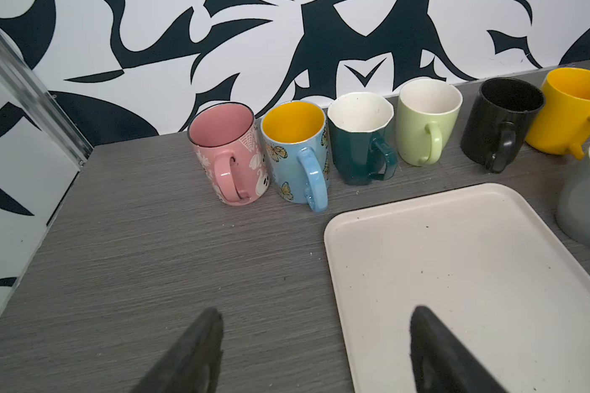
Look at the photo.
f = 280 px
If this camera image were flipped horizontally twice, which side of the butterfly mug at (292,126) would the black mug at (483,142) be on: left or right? right
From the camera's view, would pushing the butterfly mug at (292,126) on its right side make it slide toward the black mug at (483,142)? no
